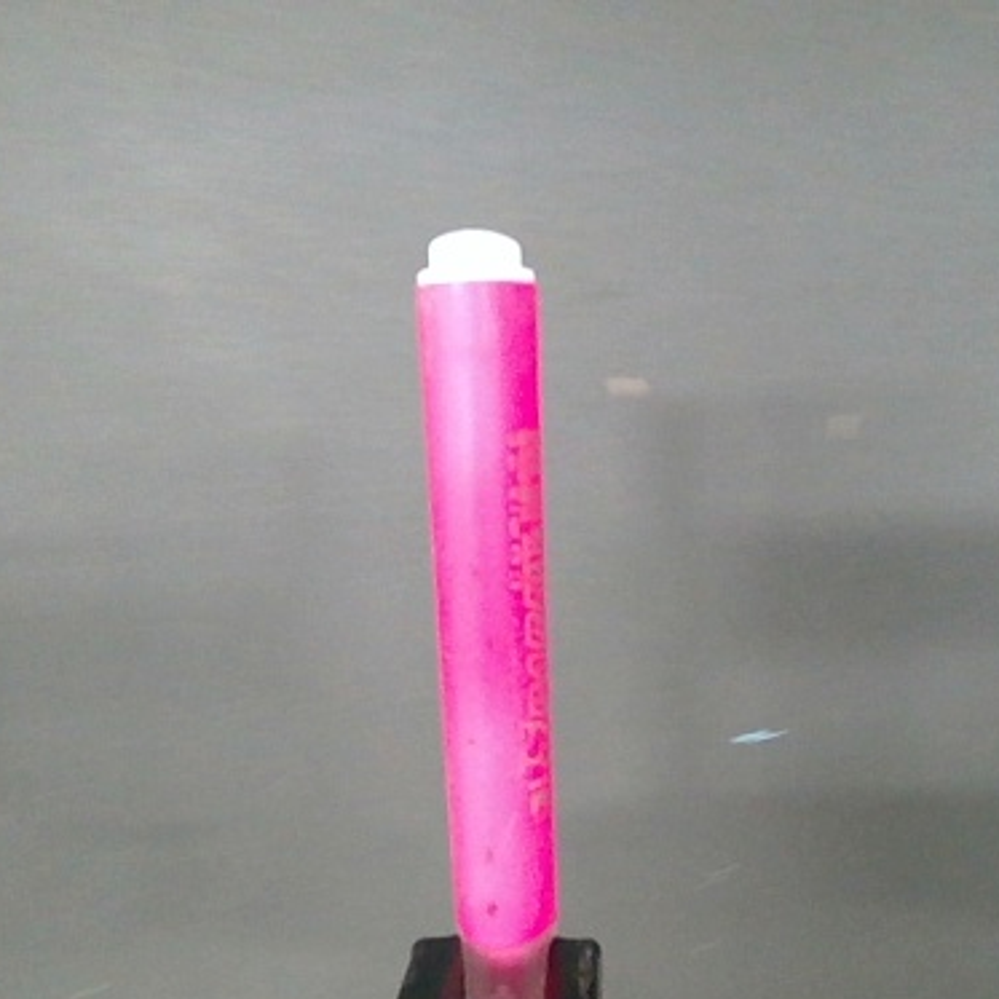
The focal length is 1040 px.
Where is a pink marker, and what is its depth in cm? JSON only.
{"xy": [478, 309], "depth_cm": 13.3}
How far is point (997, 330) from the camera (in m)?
0.248
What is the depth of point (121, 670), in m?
0.291
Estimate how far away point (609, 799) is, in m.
0.288
